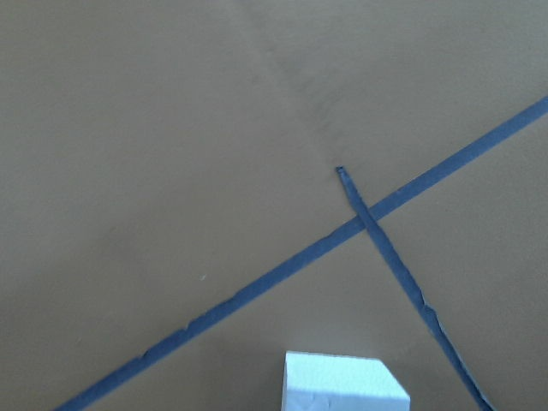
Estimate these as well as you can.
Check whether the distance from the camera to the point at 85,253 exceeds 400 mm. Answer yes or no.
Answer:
no
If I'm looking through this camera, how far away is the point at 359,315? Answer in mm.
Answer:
252
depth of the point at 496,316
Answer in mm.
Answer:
252
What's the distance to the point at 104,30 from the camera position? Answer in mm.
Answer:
269
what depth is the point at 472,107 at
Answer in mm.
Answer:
264
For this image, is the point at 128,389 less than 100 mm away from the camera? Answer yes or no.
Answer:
no
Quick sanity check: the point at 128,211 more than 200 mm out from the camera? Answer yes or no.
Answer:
yes
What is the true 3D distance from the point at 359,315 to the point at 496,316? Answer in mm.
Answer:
87
